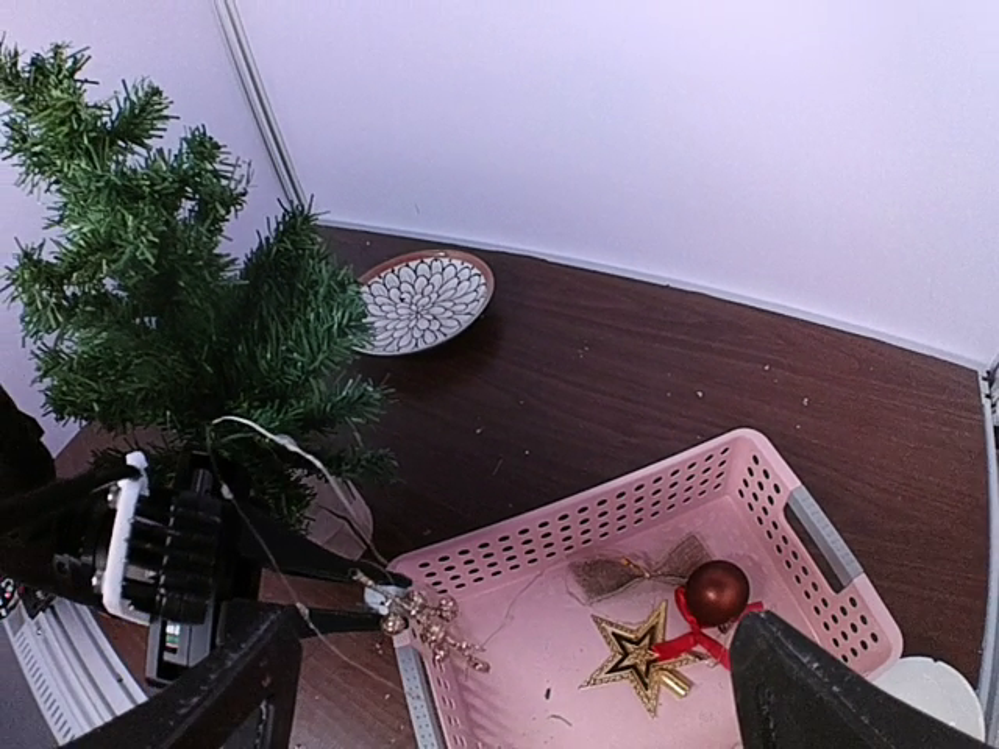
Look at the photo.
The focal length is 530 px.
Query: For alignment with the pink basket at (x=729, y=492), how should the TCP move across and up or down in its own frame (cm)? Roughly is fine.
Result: right by 19 cm; down by 17 cm
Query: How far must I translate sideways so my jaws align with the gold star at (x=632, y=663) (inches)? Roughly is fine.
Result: right by 3 in
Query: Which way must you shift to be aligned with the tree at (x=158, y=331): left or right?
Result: left
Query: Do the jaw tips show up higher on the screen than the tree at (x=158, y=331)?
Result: no
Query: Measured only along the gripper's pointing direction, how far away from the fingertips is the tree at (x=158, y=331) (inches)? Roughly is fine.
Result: 7 in
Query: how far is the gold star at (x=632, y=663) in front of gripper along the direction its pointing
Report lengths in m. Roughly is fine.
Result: 0.16 m
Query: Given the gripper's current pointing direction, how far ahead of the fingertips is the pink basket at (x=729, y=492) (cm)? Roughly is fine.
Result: 28 cm
